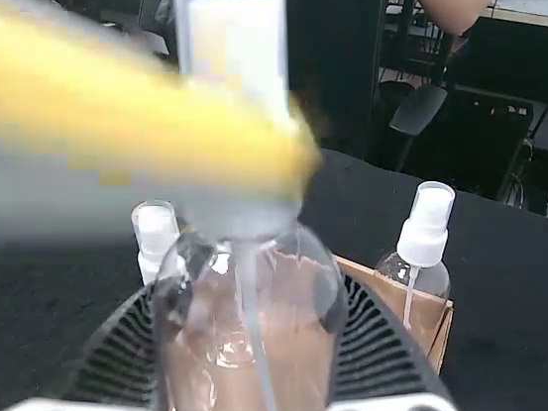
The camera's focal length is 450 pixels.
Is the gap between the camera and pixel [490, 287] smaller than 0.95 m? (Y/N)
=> Y
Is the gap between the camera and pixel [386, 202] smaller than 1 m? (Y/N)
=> Y
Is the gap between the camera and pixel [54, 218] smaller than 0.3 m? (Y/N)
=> N
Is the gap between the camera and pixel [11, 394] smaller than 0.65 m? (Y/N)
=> Y
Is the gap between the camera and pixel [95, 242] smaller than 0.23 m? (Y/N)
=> N
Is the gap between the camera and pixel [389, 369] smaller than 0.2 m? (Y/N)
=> Y
